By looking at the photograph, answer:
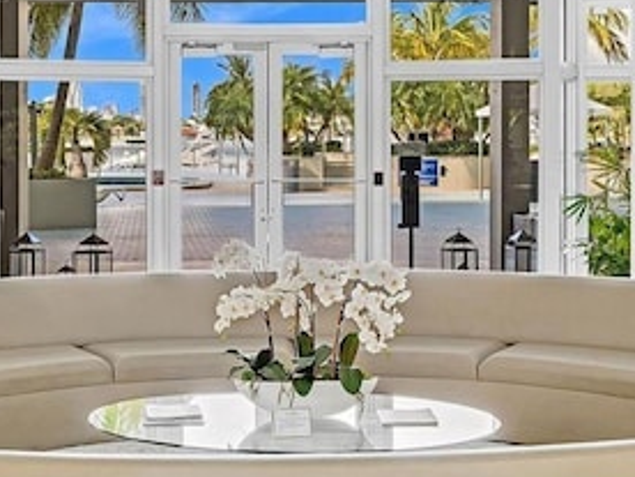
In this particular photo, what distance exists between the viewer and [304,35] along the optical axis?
11.9 meters

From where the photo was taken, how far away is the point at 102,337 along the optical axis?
674cm

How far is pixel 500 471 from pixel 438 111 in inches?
358

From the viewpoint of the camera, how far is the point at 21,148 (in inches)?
466

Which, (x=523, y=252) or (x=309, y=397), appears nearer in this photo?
(x=309, y=397)

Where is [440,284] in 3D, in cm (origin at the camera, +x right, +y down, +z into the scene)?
(59, 22, 703)

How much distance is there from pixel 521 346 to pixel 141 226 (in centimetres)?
589

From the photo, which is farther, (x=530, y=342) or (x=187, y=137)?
(x=187, y=137)

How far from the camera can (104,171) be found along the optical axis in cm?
1196

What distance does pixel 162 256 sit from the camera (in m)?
12.1

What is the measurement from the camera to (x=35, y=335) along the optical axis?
21.7 ft

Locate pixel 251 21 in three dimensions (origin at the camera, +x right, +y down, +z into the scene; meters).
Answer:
(-0.54, -1.79, 11.97)

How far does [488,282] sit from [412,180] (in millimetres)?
5171

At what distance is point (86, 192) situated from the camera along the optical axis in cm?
1195

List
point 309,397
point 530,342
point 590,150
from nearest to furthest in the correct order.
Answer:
point 309,397 < point 530,342 < point 590,150

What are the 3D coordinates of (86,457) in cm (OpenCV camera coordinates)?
(-47, 45, 300)

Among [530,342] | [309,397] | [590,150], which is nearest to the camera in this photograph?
[309,397]

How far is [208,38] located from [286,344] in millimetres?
5572

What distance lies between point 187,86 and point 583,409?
6592 mm

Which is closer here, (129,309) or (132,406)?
(132,406)

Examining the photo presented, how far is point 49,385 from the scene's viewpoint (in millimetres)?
6131

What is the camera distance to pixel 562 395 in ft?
20.3

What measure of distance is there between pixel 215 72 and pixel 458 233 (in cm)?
242
